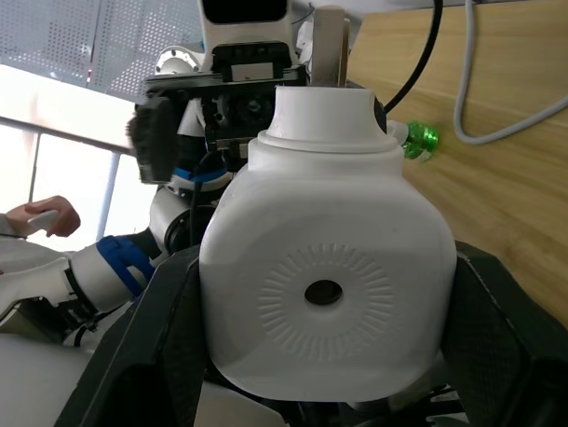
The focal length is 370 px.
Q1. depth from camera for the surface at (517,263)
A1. around 320 mm

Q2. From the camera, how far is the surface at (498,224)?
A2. around 345 mm

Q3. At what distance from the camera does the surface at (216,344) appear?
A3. around 84 mm

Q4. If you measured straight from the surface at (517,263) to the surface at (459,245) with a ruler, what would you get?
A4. around 288 mm

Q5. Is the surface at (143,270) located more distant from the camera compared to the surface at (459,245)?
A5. yes

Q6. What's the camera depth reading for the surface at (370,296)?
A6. around 80 mm

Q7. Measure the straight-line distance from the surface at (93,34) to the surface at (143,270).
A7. around 1156 mm

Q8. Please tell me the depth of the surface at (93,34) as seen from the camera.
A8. around 1167 mm

